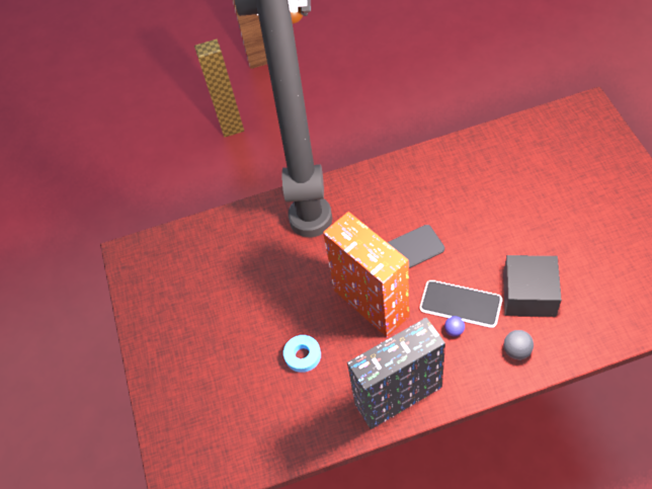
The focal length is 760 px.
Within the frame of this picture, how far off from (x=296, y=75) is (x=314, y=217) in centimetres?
35.5

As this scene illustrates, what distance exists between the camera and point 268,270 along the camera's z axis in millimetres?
1614

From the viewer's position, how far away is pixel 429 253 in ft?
5.204

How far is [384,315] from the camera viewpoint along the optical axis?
142.5cm

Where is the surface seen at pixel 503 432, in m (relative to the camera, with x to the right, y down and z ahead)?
(0.481, 0.510, 2.039)

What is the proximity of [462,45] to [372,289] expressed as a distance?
1739mm

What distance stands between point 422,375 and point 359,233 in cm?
27.7

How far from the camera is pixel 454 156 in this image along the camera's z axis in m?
1.730

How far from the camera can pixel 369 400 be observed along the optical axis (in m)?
1.284

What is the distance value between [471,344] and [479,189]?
0.377m

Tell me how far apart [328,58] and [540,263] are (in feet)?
5.394

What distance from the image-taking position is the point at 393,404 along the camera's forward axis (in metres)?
1.361

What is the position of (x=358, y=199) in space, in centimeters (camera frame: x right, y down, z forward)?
(7.3, -9.9, 169.1)

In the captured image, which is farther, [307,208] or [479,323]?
[307,208]

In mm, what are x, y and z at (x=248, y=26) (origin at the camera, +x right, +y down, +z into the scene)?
(-274, -772, 2732)

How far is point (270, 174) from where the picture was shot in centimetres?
260.8

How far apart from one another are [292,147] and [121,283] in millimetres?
489

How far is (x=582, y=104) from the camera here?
177.4cm

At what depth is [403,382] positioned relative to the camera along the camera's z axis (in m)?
1.304
